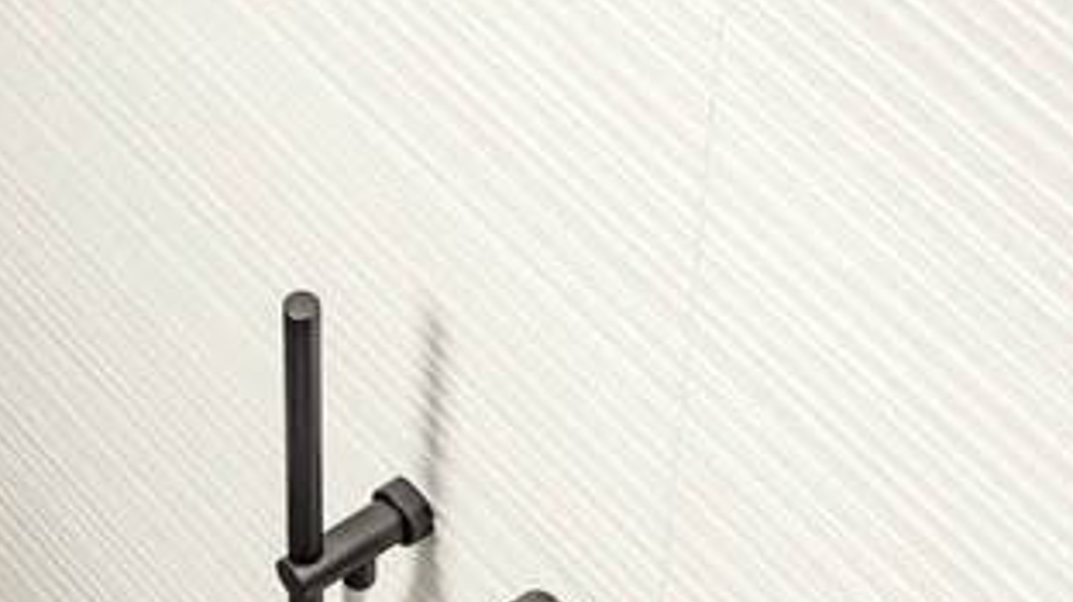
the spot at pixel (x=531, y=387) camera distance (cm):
302
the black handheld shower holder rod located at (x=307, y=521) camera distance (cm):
310
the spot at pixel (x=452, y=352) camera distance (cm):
309
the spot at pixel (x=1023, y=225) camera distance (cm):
260
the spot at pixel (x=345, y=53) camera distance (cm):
304
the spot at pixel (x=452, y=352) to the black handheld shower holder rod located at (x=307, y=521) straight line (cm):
14
